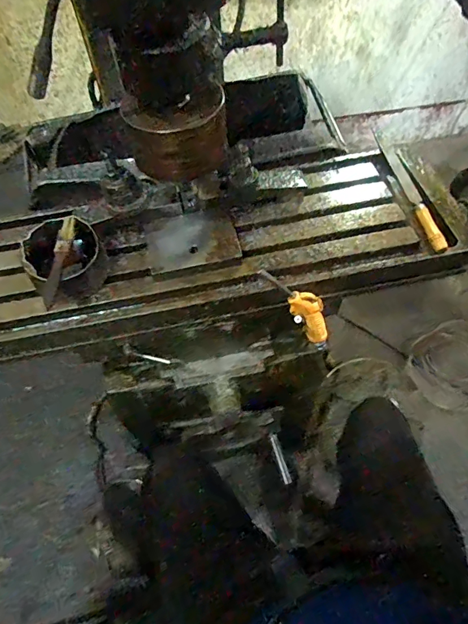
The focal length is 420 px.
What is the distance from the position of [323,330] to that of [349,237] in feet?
0.480

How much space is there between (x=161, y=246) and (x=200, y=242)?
57mm

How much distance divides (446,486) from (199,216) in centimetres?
101.2

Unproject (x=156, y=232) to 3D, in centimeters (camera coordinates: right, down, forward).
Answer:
(-11.4, -11.8, 60.8)

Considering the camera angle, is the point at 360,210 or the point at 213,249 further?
the point at 360,210

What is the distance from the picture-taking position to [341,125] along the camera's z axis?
1902 millimetres

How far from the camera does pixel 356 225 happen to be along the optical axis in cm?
63.3

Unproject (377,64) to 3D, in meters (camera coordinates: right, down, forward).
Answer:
(0.604, -1.041, 1.731)

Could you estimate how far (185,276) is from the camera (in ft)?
1.906

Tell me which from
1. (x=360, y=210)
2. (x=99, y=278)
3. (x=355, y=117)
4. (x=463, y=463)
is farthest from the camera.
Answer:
(x=355, y=117)

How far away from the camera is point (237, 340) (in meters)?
0.679

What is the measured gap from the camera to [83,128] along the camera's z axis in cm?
78.3

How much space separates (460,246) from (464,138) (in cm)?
185.3

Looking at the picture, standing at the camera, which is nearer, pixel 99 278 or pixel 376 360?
pixel 99 278

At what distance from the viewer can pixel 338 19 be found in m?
1.523

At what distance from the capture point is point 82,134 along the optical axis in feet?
2.580

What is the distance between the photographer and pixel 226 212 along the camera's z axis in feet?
2.055

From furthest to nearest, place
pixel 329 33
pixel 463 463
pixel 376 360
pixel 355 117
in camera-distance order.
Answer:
pixel 355 117 > pixel 329 33 > pixel 376 360 > pixel 463 463

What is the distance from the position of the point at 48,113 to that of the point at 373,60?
135.4cm

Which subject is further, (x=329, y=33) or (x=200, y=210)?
(x=329, y=33)

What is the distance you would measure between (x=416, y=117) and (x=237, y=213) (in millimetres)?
1786

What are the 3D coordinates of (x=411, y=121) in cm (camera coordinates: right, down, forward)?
(85.4, -92.3, 200.5)

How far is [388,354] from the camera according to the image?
145.0 centimetres
